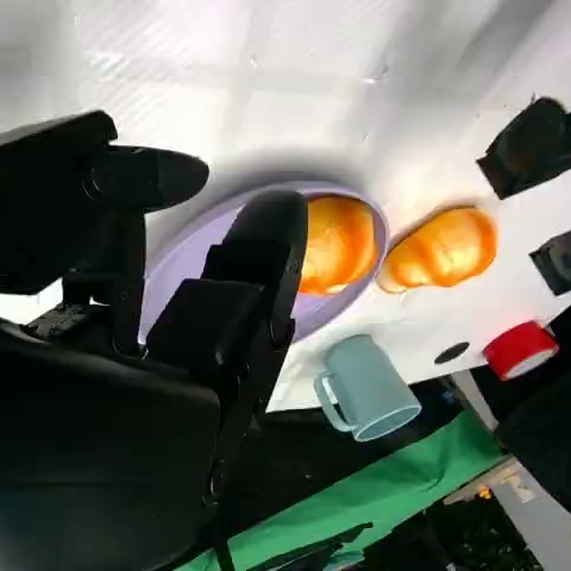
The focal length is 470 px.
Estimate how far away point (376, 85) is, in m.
0.267
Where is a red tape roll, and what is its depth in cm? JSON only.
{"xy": [519, 347], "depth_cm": 67.8}
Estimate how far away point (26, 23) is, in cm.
18.8
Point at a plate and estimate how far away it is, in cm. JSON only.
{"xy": [193, 255], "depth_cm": 32.4}
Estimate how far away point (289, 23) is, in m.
0.223
